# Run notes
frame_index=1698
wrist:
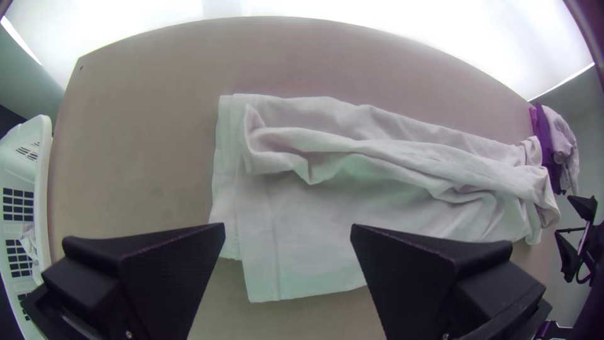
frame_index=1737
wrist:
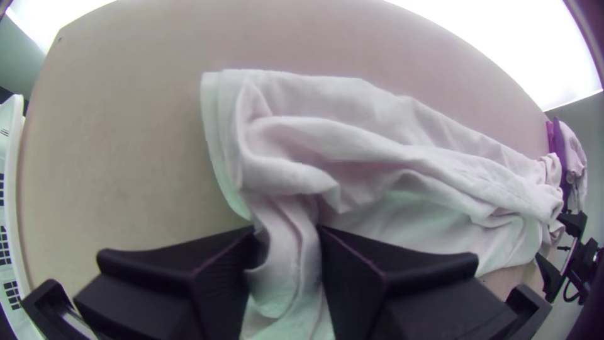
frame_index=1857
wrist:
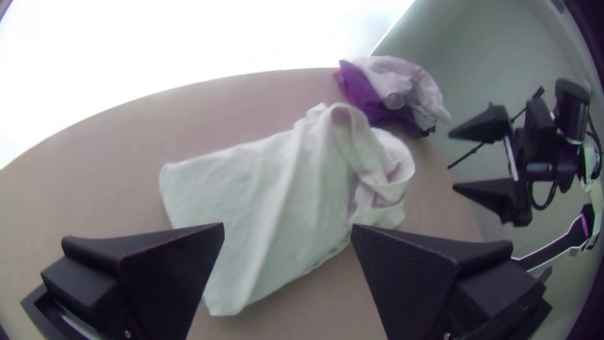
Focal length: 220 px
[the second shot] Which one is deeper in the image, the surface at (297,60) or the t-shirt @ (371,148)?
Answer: The surface at (297,60)
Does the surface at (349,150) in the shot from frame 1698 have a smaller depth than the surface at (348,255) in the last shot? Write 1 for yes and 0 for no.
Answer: 1
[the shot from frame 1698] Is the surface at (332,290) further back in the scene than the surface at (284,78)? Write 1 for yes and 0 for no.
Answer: 0
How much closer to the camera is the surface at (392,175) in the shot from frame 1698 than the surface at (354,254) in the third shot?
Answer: 11.7 cm
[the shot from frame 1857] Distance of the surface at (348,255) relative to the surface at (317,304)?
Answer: 7.8 cm
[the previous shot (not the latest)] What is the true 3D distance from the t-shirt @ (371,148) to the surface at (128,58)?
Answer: 17.1 cm
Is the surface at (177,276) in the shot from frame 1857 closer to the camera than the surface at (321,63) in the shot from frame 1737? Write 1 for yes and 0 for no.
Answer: 1
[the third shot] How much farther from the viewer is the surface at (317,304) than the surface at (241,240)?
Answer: 3.6 cm
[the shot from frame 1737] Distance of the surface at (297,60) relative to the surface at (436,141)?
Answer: 10.7 cm
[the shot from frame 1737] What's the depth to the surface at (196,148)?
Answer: 11.2 cm
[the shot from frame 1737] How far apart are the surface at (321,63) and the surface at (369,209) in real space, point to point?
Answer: 9.4 cm
